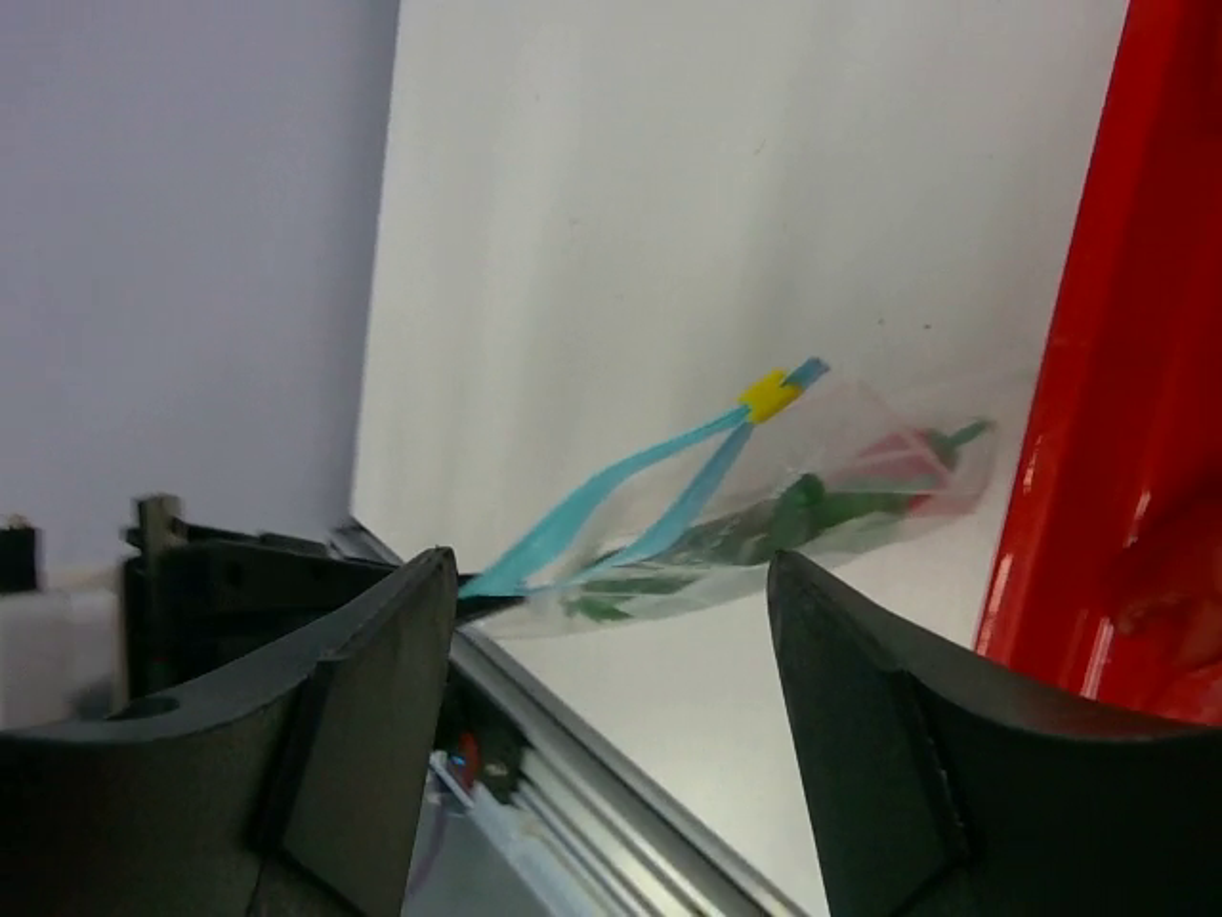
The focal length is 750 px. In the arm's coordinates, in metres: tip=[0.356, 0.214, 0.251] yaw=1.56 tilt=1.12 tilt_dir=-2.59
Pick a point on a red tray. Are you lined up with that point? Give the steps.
Red tray: at (1121, 447)
Spot straight below the gripper: (1042, 509)
Error right in the image ≈ 0.039 m
Error up in the image ≈ 0.023 m
Image right, in the arm's axes = (cos(yaw), sin(yaw)) = (cos(1.56), sin(1.56)) = (0.011, 1.000)
Image up, in the arm's axes = (-sin(yaw), cos(yaw)) = (-1.000, 0.011)
Move = error right × image right + error up × image up = 0.039 × (0.011, 1.000) + 0.023 × (-1.000, 0.011) = (-0.023, 0.039) m
Target = tip + move = (0.356, 0.214) + (-0.023, 0.039) = (0.333, 0.253) m
Distance to move = √((-0.023)² + 0.039²) = 0.045 m
Lined up (within 0.02 m)? 0.045 ≥ 0.02, so no
